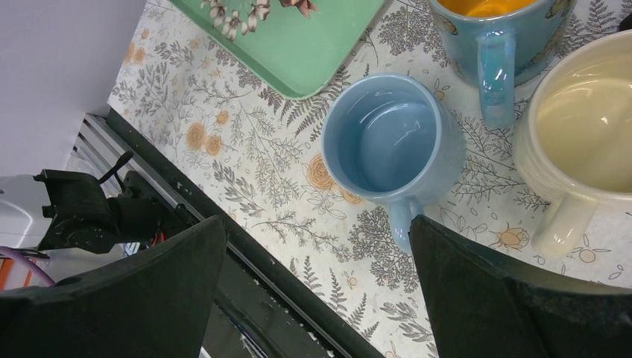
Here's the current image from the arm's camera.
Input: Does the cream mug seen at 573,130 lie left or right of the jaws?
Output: right
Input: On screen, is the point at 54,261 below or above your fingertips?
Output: below
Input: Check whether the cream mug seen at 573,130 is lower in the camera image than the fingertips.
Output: no
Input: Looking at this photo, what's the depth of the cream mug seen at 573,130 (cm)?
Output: 23.8
